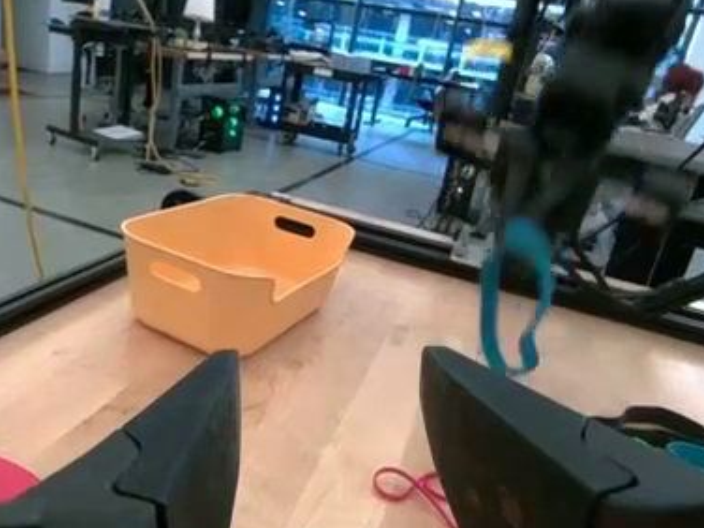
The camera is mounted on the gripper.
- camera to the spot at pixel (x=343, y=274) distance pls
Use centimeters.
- Approximately 68.2 centimetres.
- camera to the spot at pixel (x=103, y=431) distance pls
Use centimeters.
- Approximately 34.6 centimetres.
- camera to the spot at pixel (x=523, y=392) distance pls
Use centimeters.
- Approximately 8.8 centimetres.
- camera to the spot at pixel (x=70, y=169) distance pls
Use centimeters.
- Approximately 376.5 centimetres.
